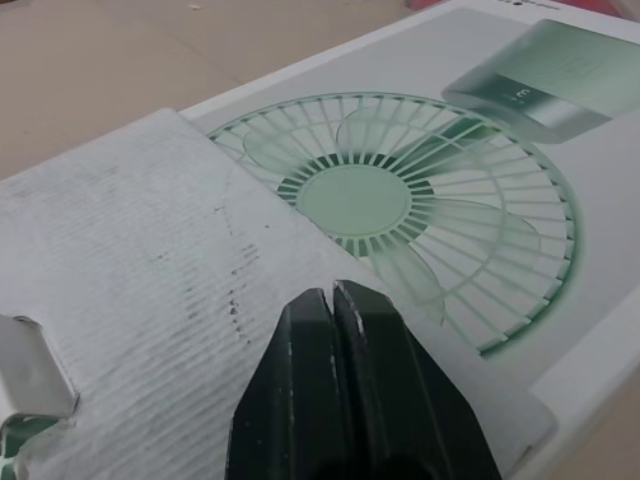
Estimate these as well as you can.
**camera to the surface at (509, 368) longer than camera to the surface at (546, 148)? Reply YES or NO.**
NO.

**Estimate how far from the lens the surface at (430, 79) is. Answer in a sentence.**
The camera is 19 cm from the surface at (430, 79).

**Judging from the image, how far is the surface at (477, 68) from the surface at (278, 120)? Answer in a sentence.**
My estimate is 8 cm.

